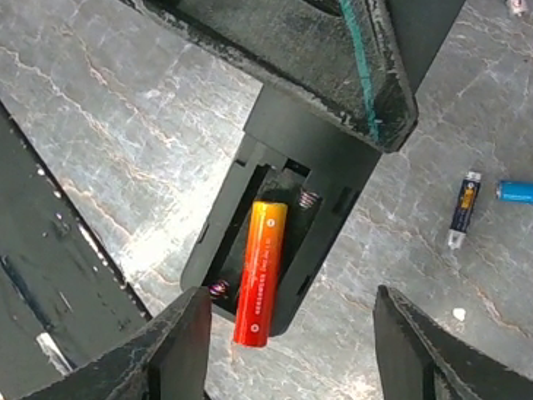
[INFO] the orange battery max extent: 4.3 cm
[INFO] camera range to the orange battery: 16.8 cm
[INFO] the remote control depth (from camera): 15.8 cm
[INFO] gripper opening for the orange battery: 1.1 cm
